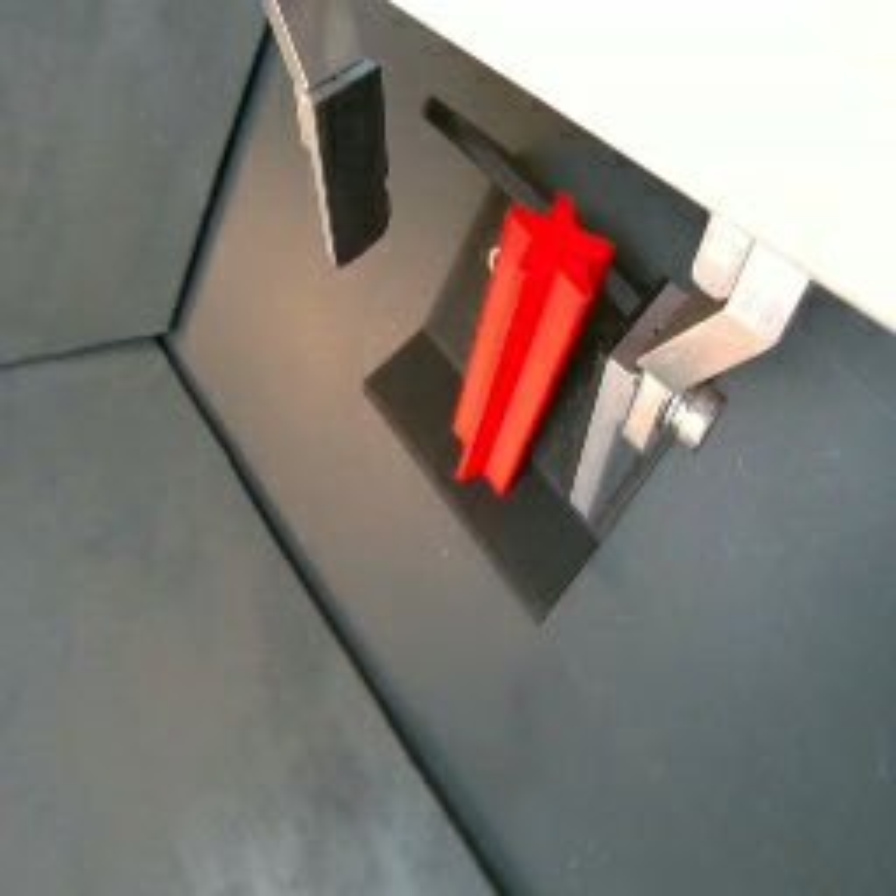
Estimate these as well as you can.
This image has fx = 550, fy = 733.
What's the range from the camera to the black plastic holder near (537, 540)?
9.6 in
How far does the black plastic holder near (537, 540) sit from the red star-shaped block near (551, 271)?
4.1 in
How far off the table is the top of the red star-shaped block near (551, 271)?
3.4 in
